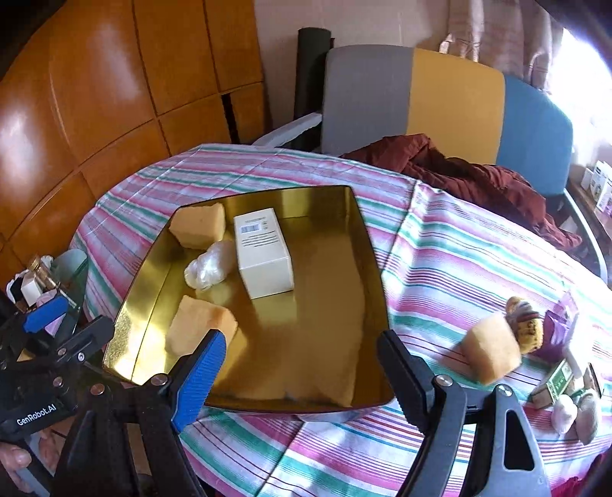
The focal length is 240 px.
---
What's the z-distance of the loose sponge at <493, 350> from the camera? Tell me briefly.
The camera is 15cm from the loose sponge at <493, 350>.

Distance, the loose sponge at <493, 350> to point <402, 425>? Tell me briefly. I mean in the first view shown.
I get 11cm.

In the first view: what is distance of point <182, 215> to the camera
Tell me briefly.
32cm from the camera.

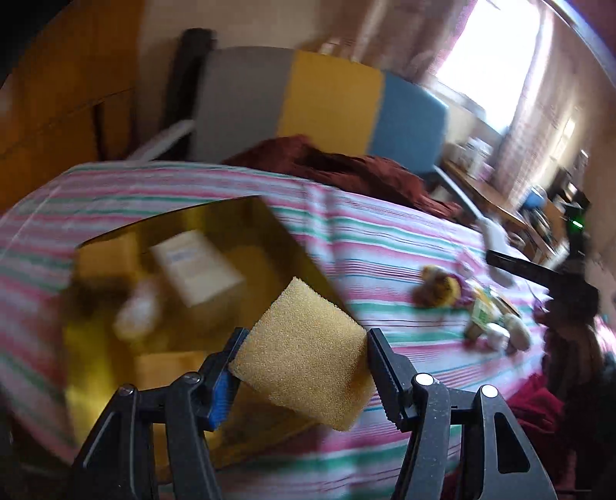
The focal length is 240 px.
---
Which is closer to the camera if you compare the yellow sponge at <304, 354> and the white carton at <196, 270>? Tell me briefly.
The yellow sponge is closer.

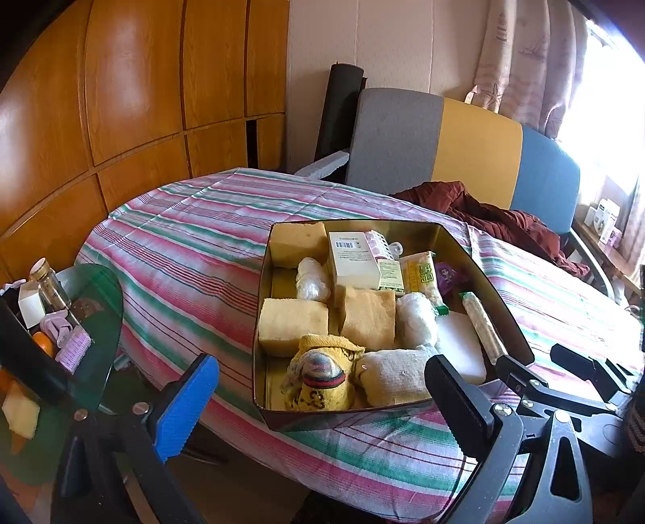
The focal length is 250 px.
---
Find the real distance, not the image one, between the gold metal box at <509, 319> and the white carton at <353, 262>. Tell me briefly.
Just about 20cm.

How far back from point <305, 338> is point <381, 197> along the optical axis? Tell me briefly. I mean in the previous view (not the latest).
by 48cm

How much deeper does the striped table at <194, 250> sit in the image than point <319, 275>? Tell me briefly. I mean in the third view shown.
Depth difference is 10cm.

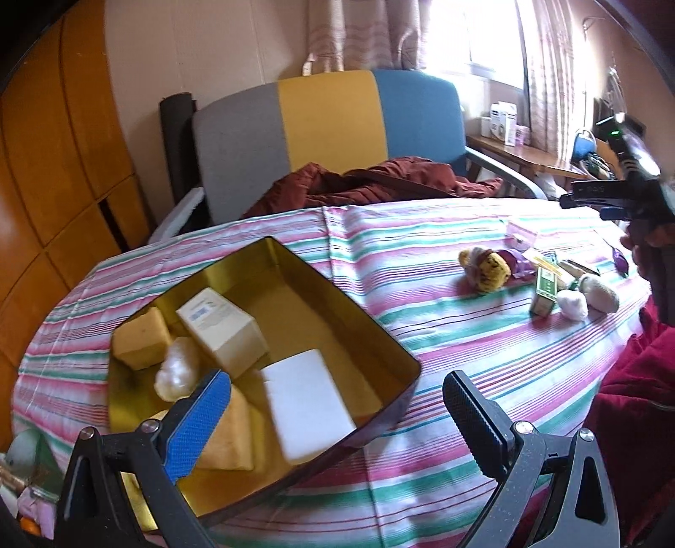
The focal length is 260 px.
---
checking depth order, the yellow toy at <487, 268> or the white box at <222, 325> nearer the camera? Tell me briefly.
the white box

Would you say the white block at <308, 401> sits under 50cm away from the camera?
Yep.

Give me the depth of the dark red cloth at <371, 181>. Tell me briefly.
The depth is 60cm.

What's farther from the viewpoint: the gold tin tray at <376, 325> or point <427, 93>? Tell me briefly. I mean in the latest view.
Point <427, 93> is farther.

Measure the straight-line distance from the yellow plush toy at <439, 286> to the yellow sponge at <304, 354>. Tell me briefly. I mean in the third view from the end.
It comes to 29cm.

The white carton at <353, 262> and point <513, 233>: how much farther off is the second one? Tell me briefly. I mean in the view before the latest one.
My estimate is 24cm.

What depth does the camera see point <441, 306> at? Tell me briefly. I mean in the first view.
Maybe 23cm.

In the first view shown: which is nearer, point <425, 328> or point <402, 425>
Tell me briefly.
Point <402, 425> is nearer.

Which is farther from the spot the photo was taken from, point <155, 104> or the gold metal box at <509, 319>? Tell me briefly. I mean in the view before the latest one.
The more distant is point <155, 104>.

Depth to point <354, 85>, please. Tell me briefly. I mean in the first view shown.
Maybe 73cm.

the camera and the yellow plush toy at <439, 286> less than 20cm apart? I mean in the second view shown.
Nope.

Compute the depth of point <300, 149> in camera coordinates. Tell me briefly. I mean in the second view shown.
58cm or so.

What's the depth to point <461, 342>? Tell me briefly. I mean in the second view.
About 29cm.

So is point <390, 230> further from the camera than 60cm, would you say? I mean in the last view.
Nope.

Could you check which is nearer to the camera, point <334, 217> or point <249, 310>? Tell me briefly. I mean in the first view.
Point <249, 310>, it seems.

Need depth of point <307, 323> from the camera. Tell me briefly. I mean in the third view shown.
About 23cm.

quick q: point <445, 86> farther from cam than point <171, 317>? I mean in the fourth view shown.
Yep.

